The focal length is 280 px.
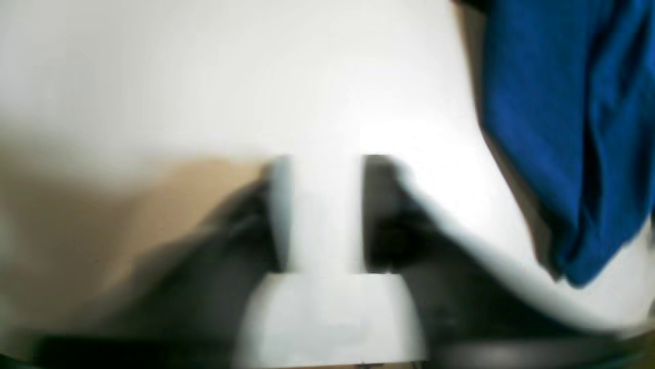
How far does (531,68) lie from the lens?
155mm

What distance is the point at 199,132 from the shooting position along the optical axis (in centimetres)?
15.4

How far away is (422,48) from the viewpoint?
15.8 centimetres

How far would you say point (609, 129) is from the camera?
16.1 centimetres

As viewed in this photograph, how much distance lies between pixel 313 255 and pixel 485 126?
0.407 ft

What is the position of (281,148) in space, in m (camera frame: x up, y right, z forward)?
(0.022, -0.029, 0.157)

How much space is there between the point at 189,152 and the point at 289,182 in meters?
0.058

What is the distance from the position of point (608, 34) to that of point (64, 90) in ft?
1.012

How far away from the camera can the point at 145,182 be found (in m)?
0.153

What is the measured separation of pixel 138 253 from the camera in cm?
15.5

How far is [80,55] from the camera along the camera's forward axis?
0.488 feet

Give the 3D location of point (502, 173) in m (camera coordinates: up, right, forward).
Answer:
(0.008, 0.100, 0.163)

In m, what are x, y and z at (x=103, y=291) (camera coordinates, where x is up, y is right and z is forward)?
(-0.059, -0.129, 0.154)

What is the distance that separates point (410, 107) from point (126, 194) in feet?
0.546

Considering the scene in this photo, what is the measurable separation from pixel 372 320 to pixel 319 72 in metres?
0.147

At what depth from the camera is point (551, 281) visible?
0.168m

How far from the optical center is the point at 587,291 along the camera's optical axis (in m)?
0.169

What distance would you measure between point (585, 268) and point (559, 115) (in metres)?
0.091
